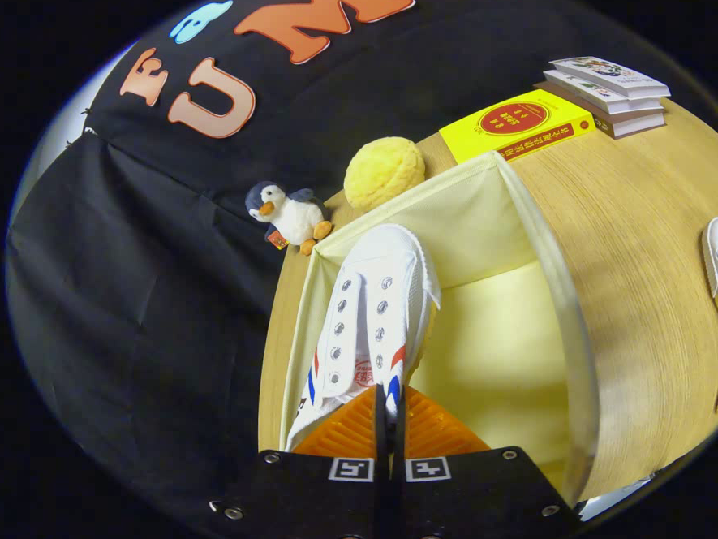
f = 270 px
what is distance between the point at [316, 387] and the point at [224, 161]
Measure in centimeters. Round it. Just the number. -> 92
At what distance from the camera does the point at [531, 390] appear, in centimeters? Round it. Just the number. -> 19
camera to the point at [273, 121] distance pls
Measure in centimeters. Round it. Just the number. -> 63
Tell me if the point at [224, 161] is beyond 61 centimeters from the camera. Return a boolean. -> True
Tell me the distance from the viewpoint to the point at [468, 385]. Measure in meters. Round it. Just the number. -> 0.25
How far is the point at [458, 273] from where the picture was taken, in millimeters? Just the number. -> 277
